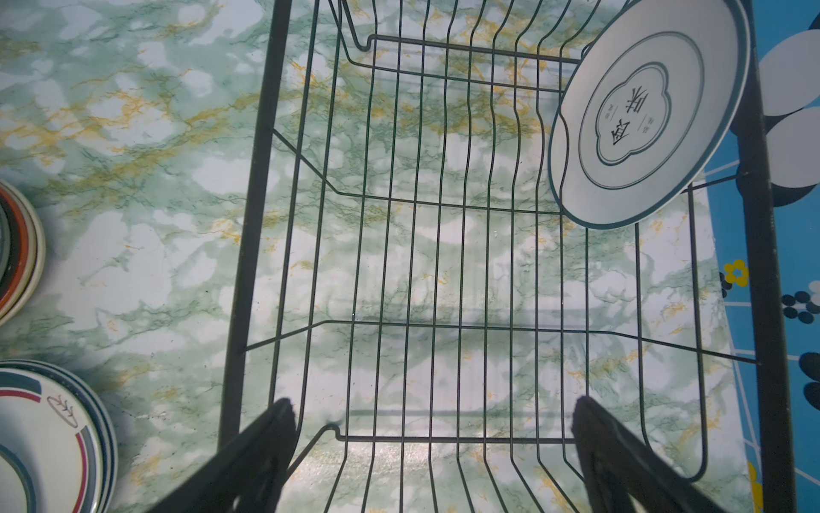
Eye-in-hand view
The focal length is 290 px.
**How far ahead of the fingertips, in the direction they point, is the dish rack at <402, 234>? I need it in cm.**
22.4 cm

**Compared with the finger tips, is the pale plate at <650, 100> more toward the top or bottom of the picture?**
top

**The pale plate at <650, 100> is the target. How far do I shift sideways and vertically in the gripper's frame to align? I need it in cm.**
right: 17.7 cm / up: 8.6 cm

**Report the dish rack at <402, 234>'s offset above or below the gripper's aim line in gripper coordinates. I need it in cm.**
down: 3.5 cm

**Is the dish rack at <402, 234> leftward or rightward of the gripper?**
left

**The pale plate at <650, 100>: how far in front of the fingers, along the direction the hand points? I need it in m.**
0.194 m

